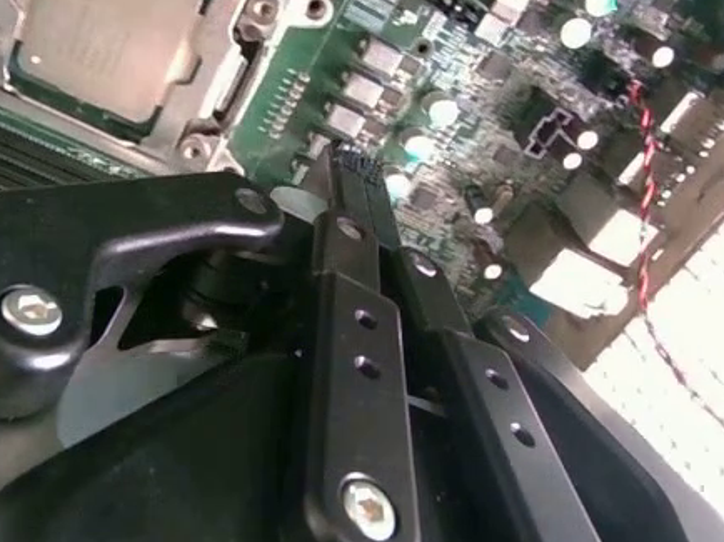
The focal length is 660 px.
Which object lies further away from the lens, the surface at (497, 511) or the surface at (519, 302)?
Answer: surface at (519, 302)
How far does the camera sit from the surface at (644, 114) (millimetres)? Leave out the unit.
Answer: 174
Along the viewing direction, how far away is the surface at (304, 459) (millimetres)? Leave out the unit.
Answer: 70
